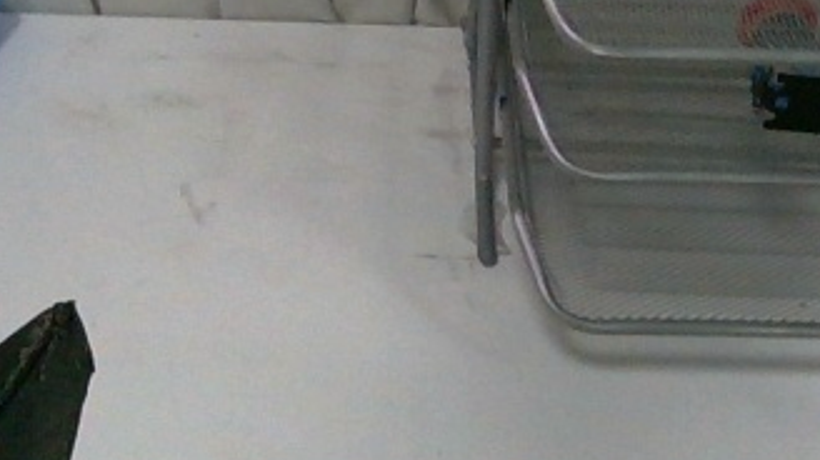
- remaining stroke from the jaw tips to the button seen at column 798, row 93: 36.0 cm
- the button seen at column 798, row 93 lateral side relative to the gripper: Right
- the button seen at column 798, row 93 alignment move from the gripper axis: Right: 19.9 cm, down: 17.6 cm
